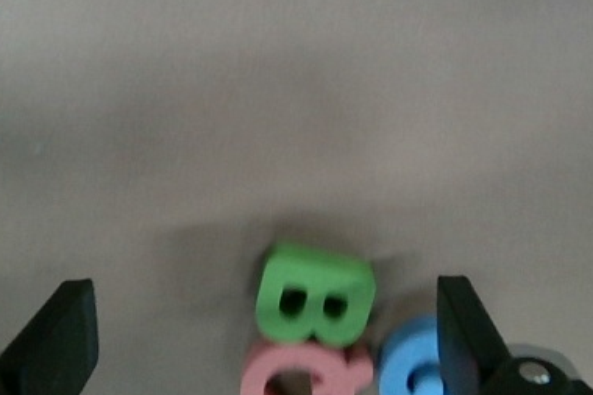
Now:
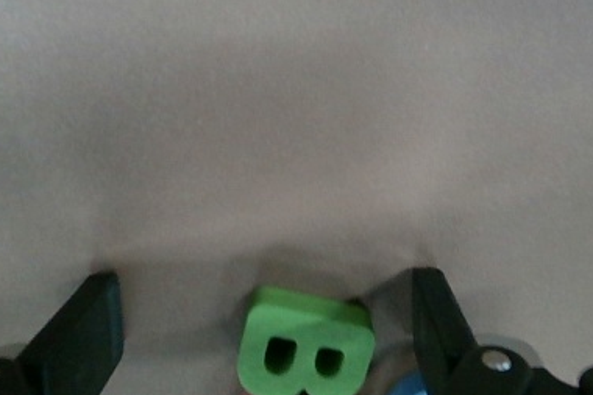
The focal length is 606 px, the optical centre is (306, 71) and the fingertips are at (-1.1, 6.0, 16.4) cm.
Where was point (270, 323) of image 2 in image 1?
[283, 275]
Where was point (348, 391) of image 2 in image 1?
[352, 333]
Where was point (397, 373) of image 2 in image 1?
[396, 320]
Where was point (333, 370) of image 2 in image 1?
[339, 315]
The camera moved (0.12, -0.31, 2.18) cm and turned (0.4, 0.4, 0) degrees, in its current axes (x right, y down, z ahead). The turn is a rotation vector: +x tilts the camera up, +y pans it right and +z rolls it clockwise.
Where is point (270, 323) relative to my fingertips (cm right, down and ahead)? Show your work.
Same point in image 1: (283, 275)
Lens distortion: small
With the camera's turn undone = (283, 275) rotated by (-0.4, -0.4, 0) degrees = (279, 280)
Parallax in y = 280 - 323 = -43 px
Pixels from centre = 280 - 71 = 209 px
Depth = (focal length * move down - pixels from centre * move ahead) / parallax = (606 * (-0.31) - 209 * 2.18) / (-43) = (-187.86 - 455.62) / (-43) = -643.48 / (-43) = 15.0 cm
Right of the camera = (x - centre x) * depth / focal length = (270 - 306) * 15.0 / 606 = -0.9 cm
Down from the camera = (y - centre y) * depth / focal length = (323 - 71) * 15.0 / 606 = 6.2 cm
From the fingertips = (right, down, depth) - fingertips = (-0.9, 6.2, 15.0) - (-1.1, 6.0, 16.4) = (0.2, 0.2, -1.4) cm
Between the fingers? yes
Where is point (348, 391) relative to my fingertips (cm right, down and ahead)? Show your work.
Same point in image 1: (352, 333)
Lens distortion: small
With the camera's turn undone = (352, 333) rotated by (-0.4, -0.4, 0) degrees = (348, 338)
Parallax in y = 338 - 391 = -53 px
Pixels from centre = 338 - 71 = 267 px
Depth = (focal length * move down - pixels from centre * move ahead) / parallax = (606 * (-0.31) - 267 * 2.18) / (-53) = (-187.86 - 582.06) / (-53) = -769.92 / (-53) = 14.5 cm
Right of the camera = (x - centre x) * depth / focal length = (348 - 306) * 14.5 / 606 = 1.0 cm
Down from the camera = (y - centre y) * depth / focal length = (391 - 71) * 14.5 / 606 = 7.7 cm
From the fingertips = (right, down, depth) - fingertips = (1.0, 7.7, 14.5) - (-1.1, 6.0, 16.4) = (2.1, 1.7, -1.9) cm
Between the fingers? maybe
